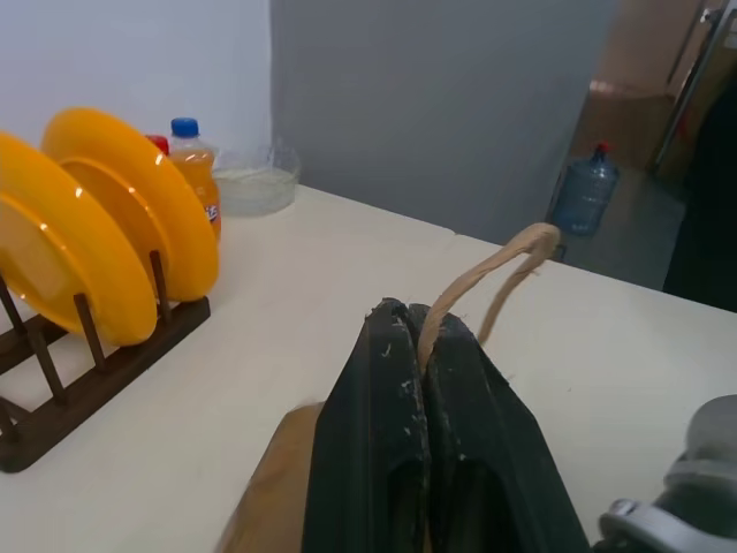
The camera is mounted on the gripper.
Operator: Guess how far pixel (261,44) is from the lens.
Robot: Approx. 75 cm
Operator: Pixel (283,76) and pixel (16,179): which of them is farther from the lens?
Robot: Pixel (283,76)
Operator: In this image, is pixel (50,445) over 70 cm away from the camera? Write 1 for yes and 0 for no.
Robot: 0
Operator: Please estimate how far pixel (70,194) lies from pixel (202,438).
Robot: Approx. 19 cm
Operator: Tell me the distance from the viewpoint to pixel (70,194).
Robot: Approx. 28 cm
